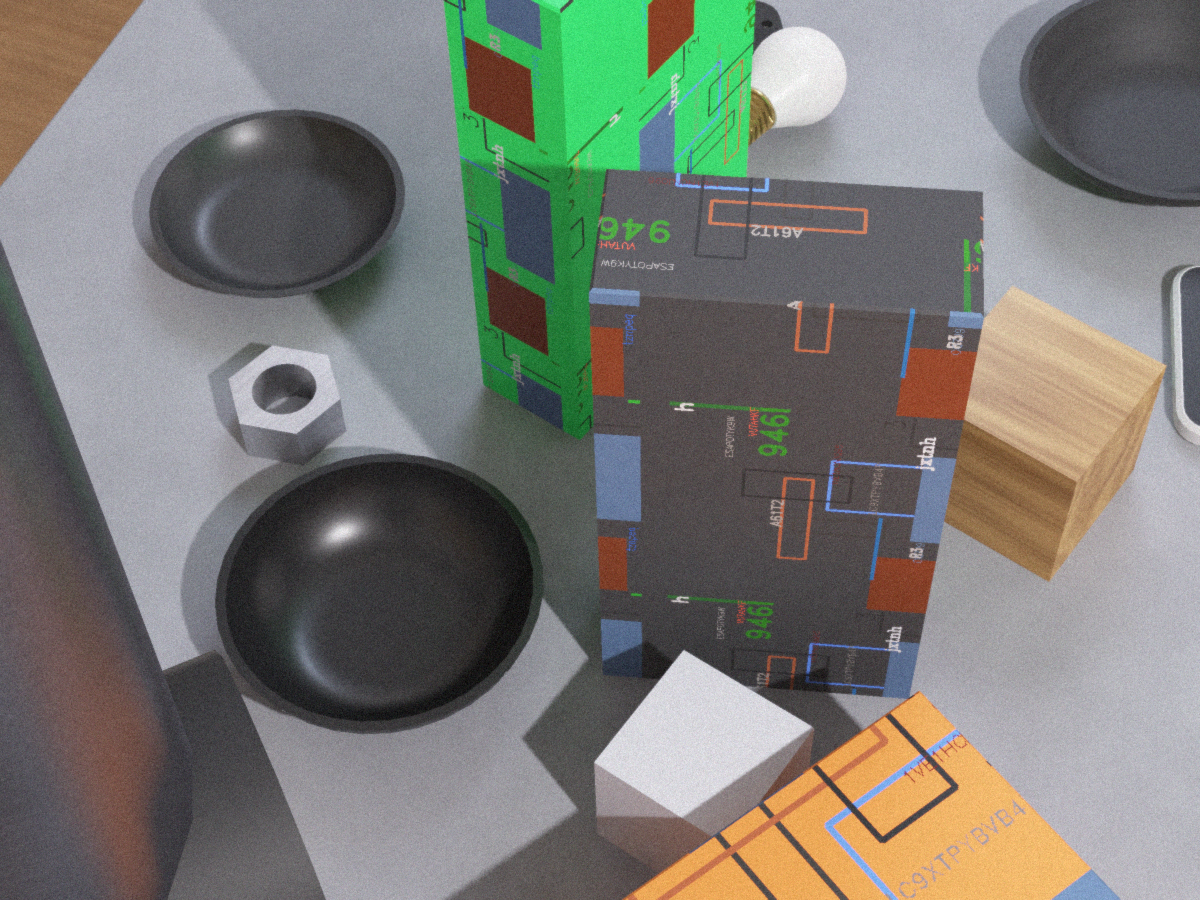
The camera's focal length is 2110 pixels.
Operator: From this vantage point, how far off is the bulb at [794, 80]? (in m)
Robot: approx. 0.726 m
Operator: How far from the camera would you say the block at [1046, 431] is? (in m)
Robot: approx. 0.605 m
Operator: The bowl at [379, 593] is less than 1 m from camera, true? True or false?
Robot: true
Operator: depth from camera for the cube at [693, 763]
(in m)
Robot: approx. 0.556 m
